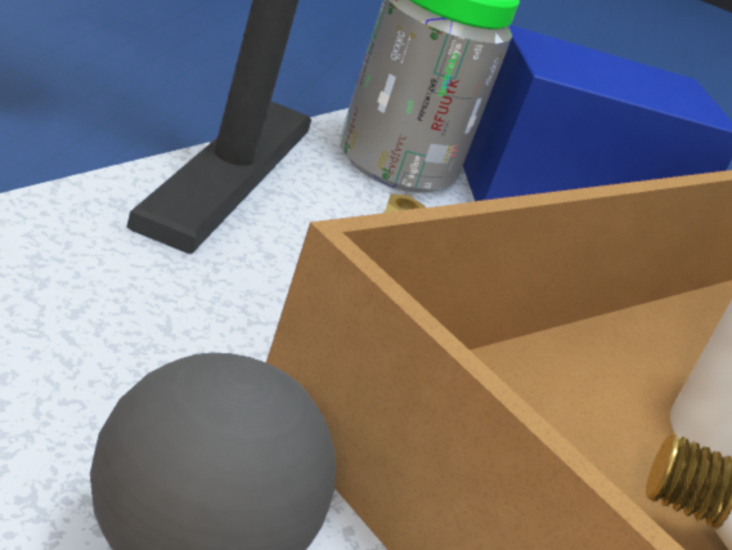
1. Report the depth difference of the surface at [283, 94] with respect to the ball located at [212, 472].
The camera's distance to the surface at [283, 94] is greater than its distance to the ball located at [212, 472] by 35.9 cm.
2. What depth does the camera see the jar located at [427, 72] at?
From the viewpoint of this photo, the jar located at [427, 72] is 52.5 cm away.
3. Of the surface at [39, 424] and the surface at [614, 272], which lies nearer to the camera?
Comparing how far the surface at [39, 424] and the surface at [614, 272] are from the camera, the nearer is the surface at [39, 424].
4. How far away does the box located at [591, 123] sit from the point where this was shot?
Seen from the camera, the box located at [591, 123] lies at a depth of 54.3 cm.
5. camera to the surface at [292, 349] distance pls
The camera depth at the surface at [292, 349] is 36.5 cm.
6. the surface at [211, 103] vs the surface at [394, 429], which is further away
Comparing how far the surface at [211, 103] and the surface at [394, 429] are from the camera, the farther is the surface at [211, 103].
7. How far into the scene is the surface at [575, 53], counting from the camera?
From the viewpoint of this photo, the surface at [575, 53] is 58.4 cm away.
